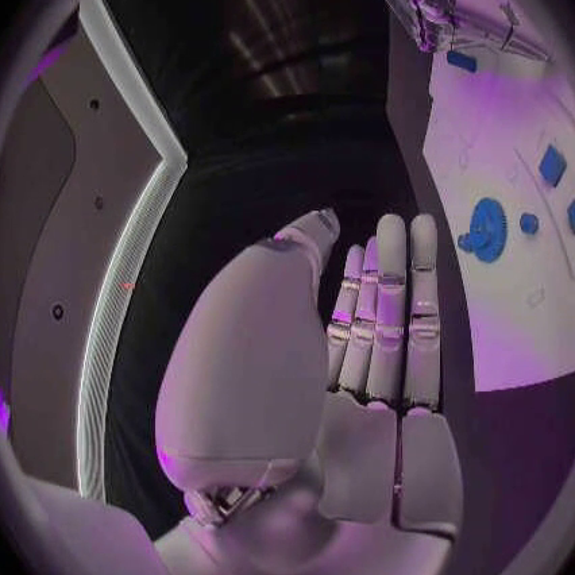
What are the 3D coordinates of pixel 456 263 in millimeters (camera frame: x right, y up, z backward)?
(276, 30, -216)

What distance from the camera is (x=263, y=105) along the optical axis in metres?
0.967

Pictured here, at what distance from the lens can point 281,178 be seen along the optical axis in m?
0.836

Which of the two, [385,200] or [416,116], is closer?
[416,116]

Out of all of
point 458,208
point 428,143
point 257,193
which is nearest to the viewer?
point 458,208

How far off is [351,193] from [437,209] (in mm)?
428

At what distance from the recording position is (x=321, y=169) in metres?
0.744

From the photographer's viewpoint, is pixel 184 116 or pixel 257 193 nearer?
pixel 257 193

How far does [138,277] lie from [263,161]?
1227 mm

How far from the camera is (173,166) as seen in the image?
1.403 metres

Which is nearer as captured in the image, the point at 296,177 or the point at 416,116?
the point at 416,116

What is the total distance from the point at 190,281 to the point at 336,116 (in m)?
1.069

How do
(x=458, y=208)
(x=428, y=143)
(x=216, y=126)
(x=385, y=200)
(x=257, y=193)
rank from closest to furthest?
(x=458, y=208) → (x=428, y=143) → (x=385, y=200) → (x=257, y=193) → (x=216, y=126)

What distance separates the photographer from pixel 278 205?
786 millimetres

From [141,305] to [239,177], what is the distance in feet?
3.291

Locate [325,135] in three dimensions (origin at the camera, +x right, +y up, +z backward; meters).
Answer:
(0.191, 0.631, -0.802)

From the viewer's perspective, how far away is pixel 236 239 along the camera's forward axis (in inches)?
32.72

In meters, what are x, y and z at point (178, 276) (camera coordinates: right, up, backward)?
(-0.639, 0.051, -0.966)

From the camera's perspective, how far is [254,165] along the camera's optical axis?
3.203 ft

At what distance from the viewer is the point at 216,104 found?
3.524 ft

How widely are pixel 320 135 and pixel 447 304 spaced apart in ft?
2.900

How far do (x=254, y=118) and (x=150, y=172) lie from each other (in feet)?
3.349

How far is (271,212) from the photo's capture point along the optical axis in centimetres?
79.0
